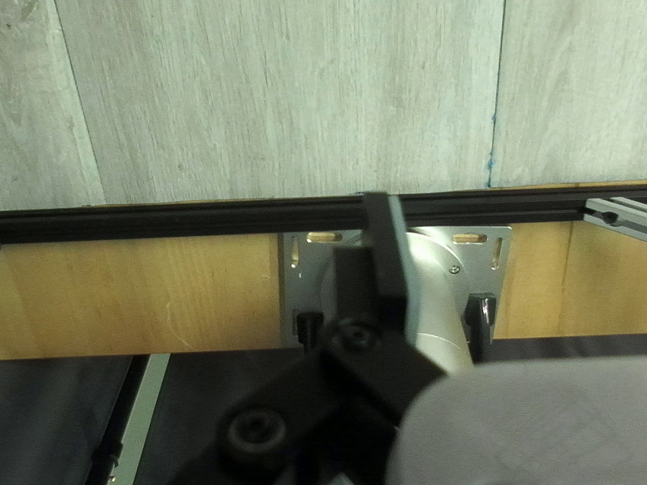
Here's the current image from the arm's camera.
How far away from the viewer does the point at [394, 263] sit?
0.118 metres.
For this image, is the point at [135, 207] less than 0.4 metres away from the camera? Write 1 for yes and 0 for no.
0
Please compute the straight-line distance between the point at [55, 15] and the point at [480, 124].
0.313 metres.
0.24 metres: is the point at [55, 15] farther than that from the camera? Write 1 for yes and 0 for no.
1
